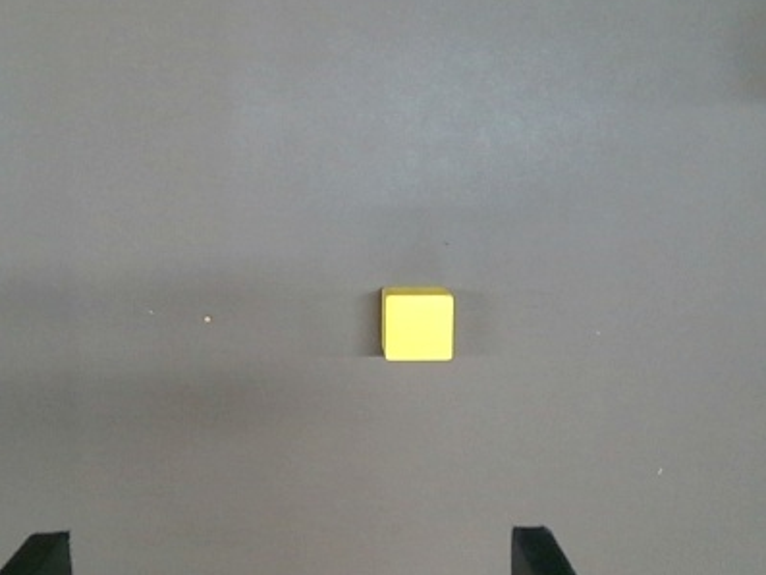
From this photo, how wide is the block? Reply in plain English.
Side to side, the width of the block is about 0.054 meters.
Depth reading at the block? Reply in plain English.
The block appears at a camera distance of 0.550 meters.
